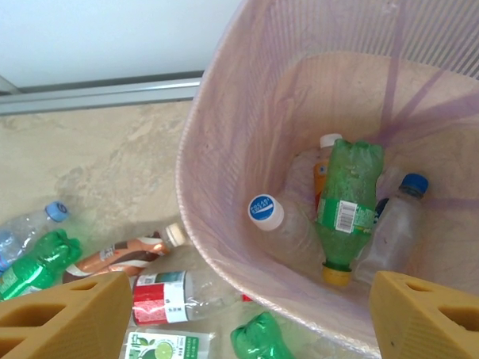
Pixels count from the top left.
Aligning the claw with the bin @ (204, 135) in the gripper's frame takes 1.2 in left and 0.2 in up.
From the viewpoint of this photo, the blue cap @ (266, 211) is 11.6 in away.
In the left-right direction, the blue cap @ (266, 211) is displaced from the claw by 0.6 in right.
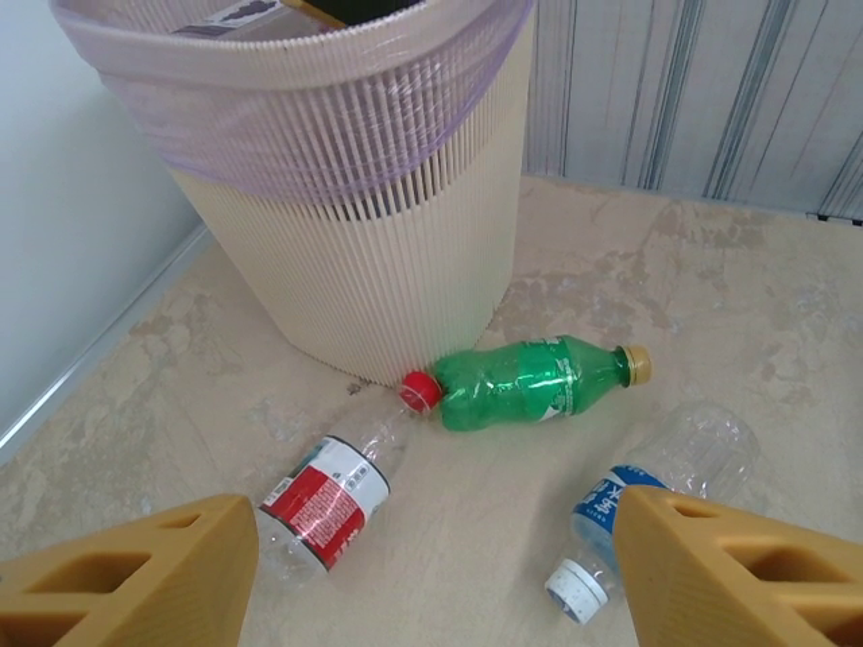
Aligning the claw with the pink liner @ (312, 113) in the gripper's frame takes 2.1 in left and 2.0 in up.
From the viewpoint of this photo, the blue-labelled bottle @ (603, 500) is 12.4 in away.
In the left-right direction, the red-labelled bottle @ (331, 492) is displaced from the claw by 2.5 in left.
